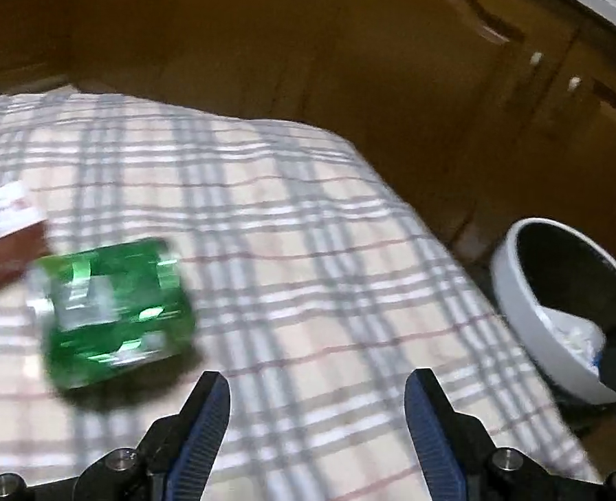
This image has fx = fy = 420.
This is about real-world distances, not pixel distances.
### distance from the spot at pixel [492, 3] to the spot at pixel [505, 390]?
Roughly 58.0 centimeters.

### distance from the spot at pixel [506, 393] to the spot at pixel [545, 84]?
Roughly 52.7 centimeters.

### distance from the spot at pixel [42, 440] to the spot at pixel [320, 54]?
Roughly 75.9 centimeters.

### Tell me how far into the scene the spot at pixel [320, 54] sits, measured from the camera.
Close to 74.1 centimeters.

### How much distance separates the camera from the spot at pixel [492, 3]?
Around 53.4 centimeters.

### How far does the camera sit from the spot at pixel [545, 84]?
It's about 54.9 centimeters away.

